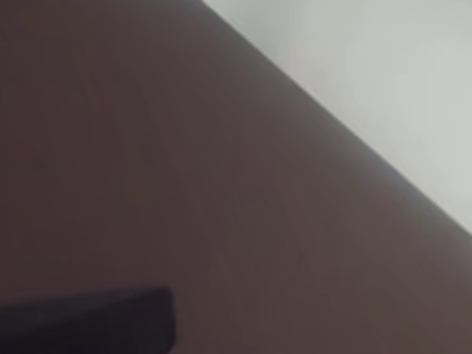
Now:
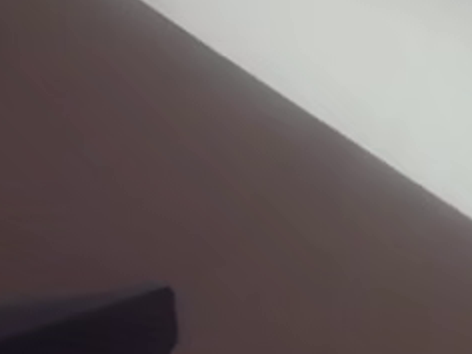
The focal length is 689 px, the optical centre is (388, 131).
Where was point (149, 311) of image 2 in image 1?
on the gripper
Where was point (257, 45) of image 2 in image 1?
[436, 159]
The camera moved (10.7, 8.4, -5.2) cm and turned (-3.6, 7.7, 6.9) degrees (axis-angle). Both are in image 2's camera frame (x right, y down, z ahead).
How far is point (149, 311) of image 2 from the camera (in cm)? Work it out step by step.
Same point in image 1: it moves with the camera, so can't triangulate
Depth ≈ 9.6 cm
